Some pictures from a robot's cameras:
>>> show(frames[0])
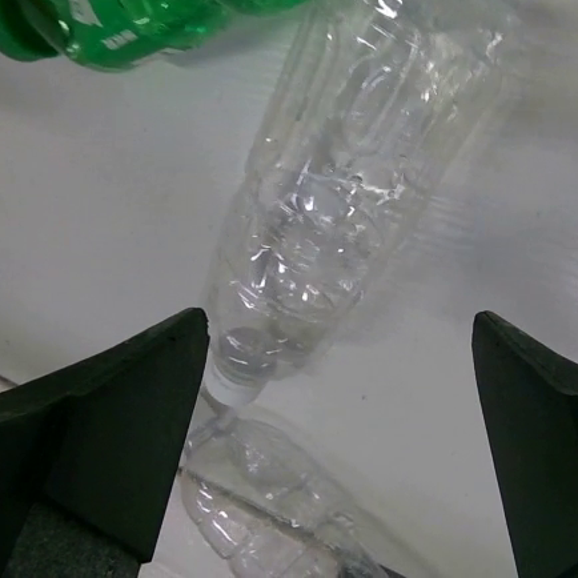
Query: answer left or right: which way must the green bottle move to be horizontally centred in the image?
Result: Right.
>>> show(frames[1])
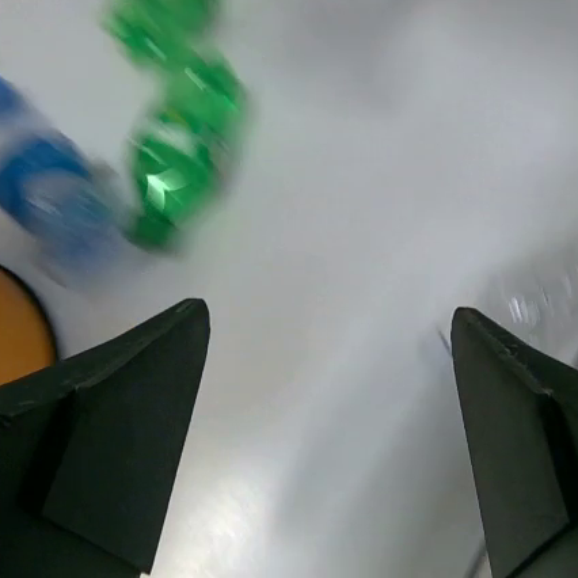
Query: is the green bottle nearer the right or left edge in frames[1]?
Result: Left.
